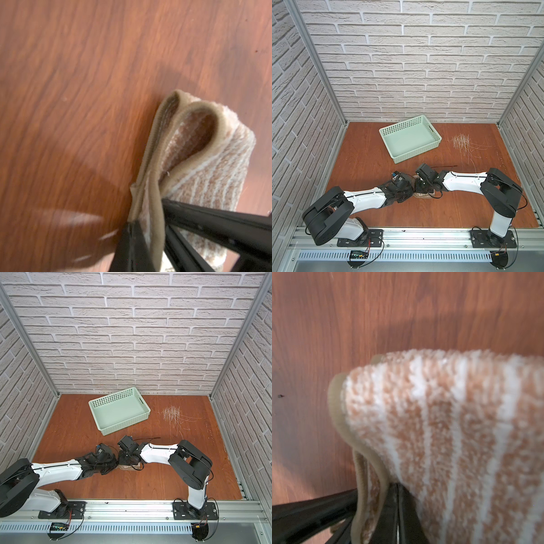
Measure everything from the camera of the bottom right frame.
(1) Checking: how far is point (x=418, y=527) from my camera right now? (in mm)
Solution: 62 millimetres.
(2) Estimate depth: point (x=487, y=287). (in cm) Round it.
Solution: 6 centimetres.
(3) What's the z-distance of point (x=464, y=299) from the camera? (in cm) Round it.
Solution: 7 centimetres.
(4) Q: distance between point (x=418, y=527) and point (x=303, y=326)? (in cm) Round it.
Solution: 14 centimetres.
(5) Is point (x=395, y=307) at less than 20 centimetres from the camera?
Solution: Yes.
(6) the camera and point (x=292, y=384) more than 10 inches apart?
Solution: No.
